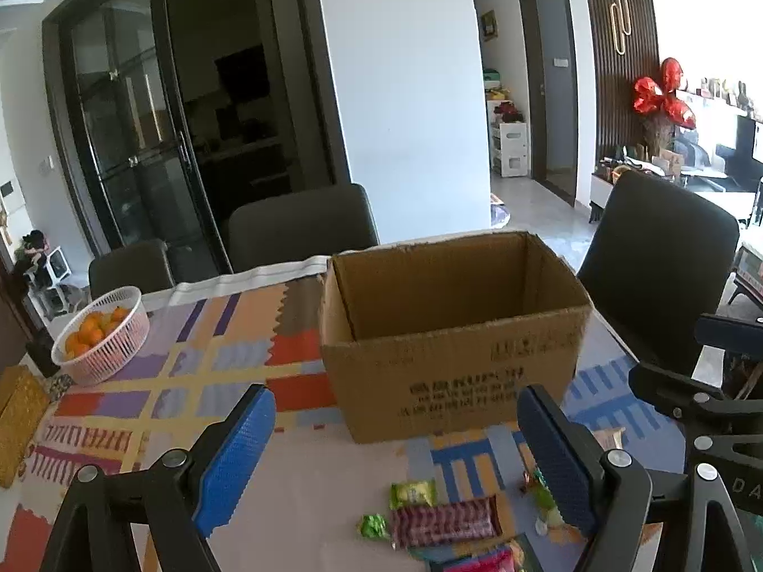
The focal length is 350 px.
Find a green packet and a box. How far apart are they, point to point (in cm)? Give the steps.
Green packet: pixel (410, 492), depth ≈ 27.7 cm
Box: pixel (432, 335), depth ≈ 25.3 cm
Gap across the image ≈ 15.0 cm
Depth gap = 27.7 - 25.3 = 2.4 cm
Distance = sqrt(gap across the image^2 + depth gap^2) = sqrt(15.0^2 + 2.4^2) = 15.2 cm
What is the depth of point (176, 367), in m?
0.478
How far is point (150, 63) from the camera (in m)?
1.022
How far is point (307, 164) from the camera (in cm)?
151.2
